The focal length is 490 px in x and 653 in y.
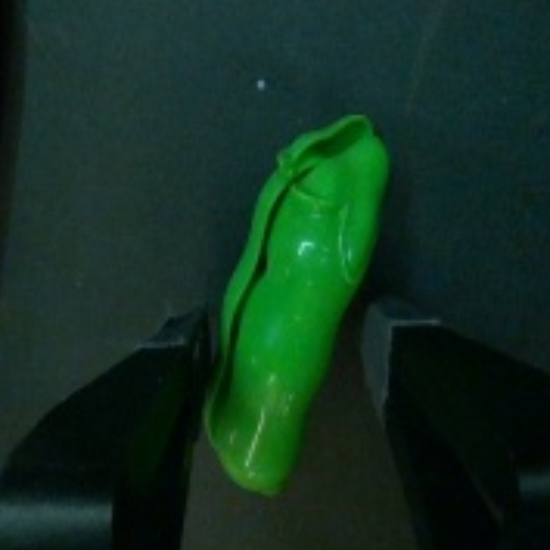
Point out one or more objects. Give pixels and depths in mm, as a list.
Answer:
- pea [302, 302]: 117 mm

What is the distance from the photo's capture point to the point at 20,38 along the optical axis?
14.6cm

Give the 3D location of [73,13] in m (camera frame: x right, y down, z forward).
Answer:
(-0.060, -0.058, 0.141)

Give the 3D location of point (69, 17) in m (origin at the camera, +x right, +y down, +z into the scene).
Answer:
(-0.061, -0.058, 0.142)

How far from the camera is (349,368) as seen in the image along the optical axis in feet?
0.482

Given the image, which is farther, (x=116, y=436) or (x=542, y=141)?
(x=542, y=141)

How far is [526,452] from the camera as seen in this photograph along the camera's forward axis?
0.074 metres

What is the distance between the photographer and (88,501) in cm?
7.0

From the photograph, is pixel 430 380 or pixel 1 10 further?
pixel 1 10

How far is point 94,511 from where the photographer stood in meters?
0.070

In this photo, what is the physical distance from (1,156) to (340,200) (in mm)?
112

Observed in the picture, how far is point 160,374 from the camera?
0.332 ft

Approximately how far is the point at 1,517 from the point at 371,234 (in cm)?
8.5

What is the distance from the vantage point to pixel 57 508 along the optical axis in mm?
70

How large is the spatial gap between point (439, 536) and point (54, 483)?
0.078m

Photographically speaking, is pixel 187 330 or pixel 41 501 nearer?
pixel 41 501

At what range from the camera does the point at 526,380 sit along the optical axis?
8.9 cm
